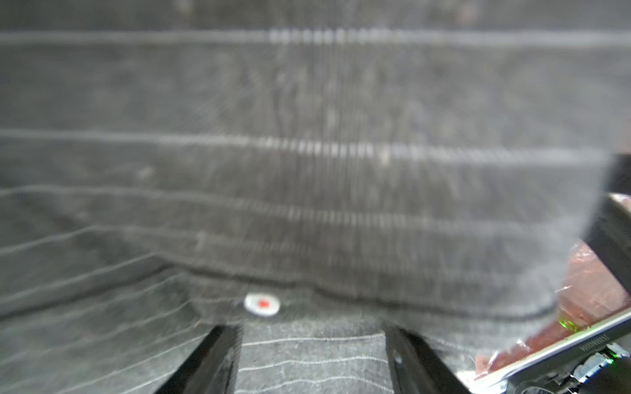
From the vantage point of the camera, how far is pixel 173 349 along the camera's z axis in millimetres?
104

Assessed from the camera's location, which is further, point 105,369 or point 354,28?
point 105,369

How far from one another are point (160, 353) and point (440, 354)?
0.410 ft

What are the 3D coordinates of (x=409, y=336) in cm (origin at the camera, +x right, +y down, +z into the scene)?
(3.2, 4.4, 7.4)

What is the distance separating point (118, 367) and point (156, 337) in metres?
0.023

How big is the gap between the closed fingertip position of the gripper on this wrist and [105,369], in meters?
0.097

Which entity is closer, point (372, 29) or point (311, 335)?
point (372, 29)

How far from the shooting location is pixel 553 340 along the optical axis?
0.223 m

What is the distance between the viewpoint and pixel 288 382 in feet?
0.419

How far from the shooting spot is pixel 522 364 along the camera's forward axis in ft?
0.740

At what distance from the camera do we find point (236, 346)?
0.087 metres

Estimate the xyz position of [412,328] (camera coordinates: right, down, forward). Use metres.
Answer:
(0.039, 0.049, 0.088)

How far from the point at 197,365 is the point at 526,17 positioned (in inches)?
4.28

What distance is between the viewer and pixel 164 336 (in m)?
0.101

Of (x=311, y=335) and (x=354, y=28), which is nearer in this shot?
(x=354, y=28)

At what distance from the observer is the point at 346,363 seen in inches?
4.88

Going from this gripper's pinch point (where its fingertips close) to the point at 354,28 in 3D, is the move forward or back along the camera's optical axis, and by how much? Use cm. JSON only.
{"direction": "back", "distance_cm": 5.1}

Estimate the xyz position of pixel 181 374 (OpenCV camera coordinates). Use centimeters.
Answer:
(-3.7, 4.7, 6.2)

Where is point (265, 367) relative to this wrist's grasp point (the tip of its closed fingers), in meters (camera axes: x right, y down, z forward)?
(-0.026, 0.037, 0.027)

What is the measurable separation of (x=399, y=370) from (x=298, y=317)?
42mm

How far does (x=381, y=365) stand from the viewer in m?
0.122

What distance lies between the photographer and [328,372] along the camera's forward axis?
12.6 centimetres

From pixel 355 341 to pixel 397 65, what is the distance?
0.390ft

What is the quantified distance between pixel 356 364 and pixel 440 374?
0.255 feet

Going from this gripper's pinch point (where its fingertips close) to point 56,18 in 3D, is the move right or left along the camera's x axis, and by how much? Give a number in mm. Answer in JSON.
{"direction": "left", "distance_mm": 53}
